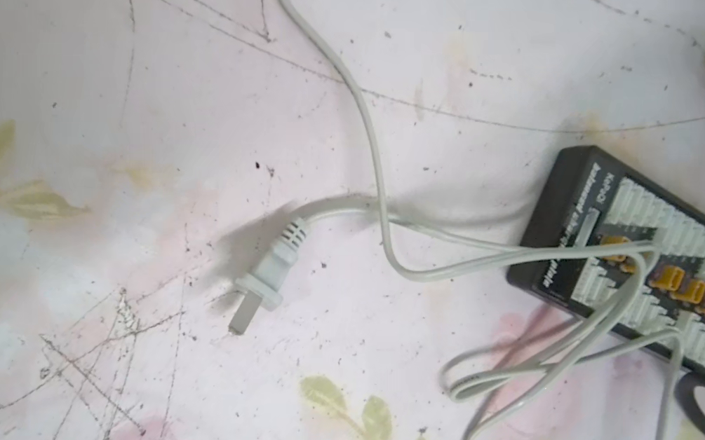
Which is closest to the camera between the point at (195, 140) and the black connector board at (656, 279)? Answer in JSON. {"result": "point at (195, 140)"}
